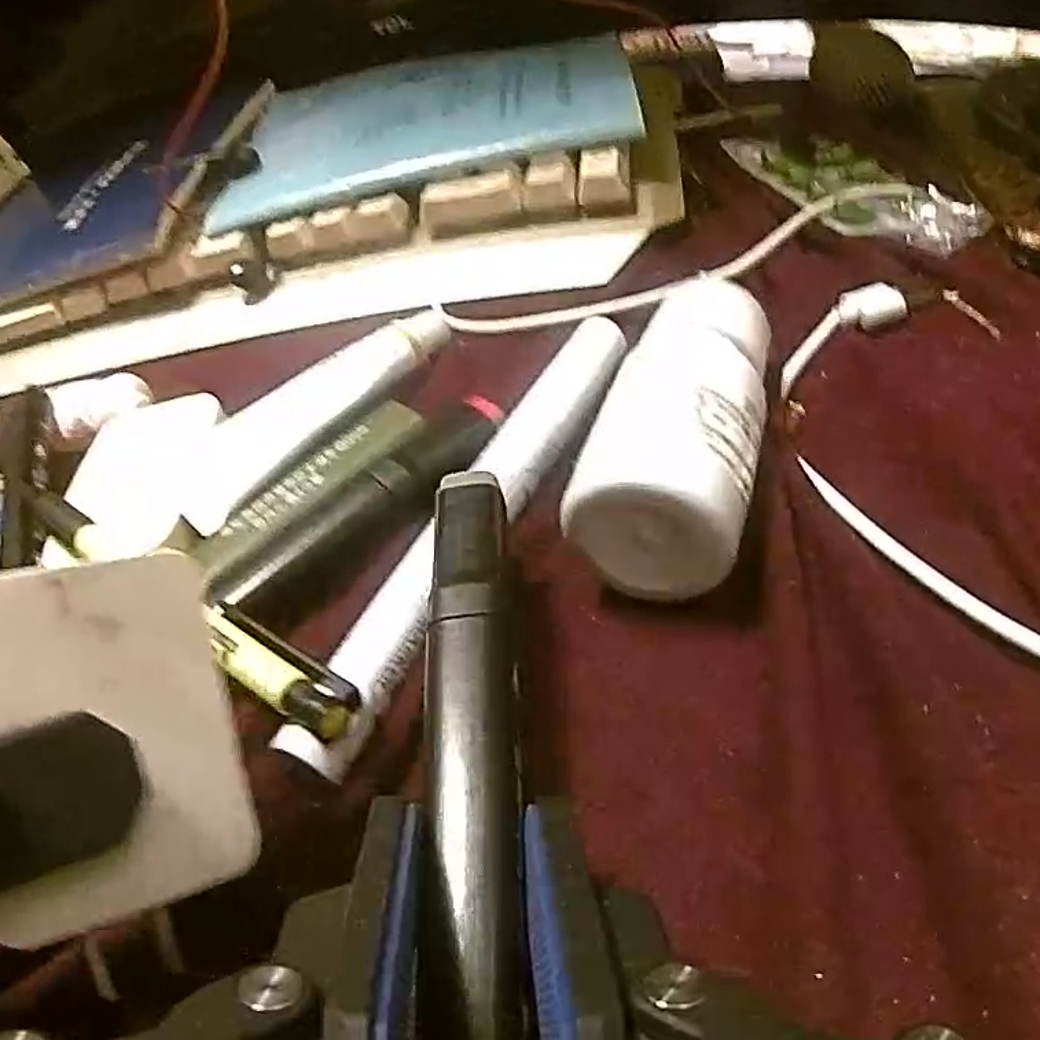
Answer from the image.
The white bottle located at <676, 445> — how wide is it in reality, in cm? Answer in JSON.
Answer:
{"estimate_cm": 3.4}
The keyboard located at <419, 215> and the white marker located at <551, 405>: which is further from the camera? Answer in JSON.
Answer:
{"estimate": "keyboard"}
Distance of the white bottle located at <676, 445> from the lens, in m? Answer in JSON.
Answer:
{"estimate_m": 0.150}
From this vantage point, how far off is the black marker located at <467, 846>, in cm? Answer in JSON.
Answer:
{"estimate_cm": 12.0}
